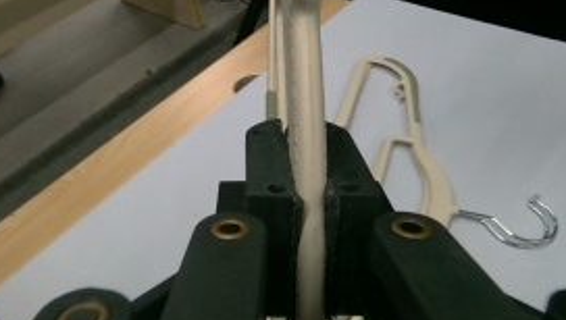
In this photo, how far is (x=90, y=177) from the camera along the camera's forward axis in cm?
51.8

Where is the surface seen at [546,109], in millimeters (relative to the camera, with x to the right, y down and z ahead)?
(273, -54, 489)

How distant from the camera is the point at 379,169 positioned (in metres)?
0.454

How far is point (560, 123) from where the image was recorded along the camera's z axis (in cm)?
47.3

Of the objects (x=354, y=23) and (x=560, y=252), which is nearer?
(x=560, y=252)

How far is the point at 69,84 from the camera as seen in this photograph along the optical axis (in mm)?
1642

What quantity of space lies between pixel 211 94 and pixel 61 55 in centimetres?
149.7

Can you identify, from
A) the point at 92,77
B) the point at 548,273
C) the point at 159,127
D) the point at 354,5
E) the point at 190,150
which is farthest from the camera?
the point at 92,77

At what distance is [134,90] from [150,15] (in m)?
0.522

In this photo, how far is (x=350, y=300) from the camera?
8.5 centimetres

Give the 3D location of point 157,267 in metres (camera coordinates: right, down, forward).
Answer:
(-0.115, 0.097, 0.408)

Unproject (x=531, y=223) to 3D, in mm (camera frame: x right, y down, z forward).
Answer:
(210, 53, 404)

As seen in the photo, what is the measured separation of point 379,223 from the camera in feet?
0.249

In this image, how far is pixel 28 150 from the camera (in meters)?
1.424

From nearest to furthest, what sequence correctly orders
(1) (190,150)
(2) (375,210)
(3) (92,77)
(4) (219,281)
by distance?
(4) (219,281) < (2) (375,210) < (1) (190,150) < (3) (92,77)

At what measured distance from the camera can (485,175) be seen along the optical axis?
0.441 metres

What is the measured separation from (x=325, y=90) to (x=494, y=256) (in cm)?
25.7

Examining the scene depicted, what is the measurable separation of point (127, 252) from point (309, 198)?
379mm

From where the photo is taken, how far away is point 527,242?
0.390m

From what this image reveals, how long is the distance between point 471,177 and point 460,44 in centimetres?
21.4

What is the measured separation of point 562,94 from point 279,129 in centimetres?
49.2

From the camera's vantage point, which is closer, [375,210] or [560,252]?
[375,210]

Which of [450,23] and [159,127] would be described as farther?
[450,23]
